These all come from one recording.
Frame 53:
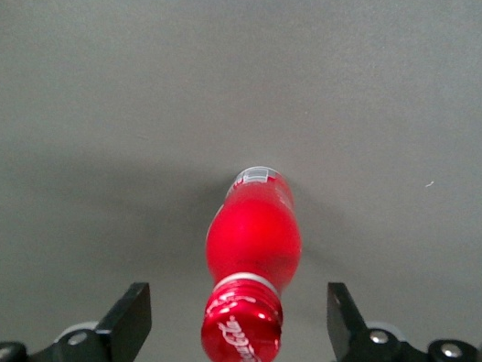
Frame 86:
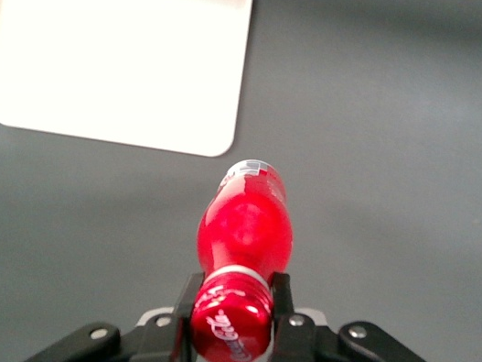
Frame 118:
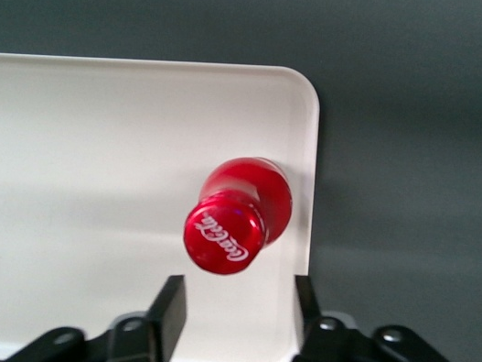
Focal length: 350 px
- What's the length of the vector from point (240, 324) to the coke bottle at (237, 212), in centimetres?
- 22.0 cm.
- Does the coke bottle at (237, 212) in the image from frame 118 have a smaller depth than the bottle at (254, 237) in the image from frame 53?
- Yes.
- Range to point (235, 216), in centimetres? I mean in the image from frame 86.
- 16.6 cm.
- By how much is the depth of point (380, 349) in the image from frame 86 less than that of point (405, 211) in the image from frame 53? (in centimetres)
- 20.0 cm.
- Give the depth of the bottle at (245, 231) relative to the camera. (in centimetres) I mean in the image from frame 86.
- 15.9 cm.
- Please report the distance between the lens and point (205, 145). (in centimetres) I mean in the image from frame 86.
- 53.4 cm.
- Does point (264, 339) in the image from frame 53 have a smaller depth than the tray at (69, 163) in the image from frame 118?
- Yes.
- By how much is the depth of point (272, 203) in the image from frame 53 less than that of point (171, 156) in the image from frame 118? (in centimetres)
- 11.2 cm.
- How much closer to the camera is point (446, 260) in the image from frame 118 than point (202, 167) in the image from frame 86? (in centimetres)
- 24.8 cm.
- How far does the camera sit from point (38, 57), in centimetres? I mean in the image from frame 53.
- 28.6 cm.
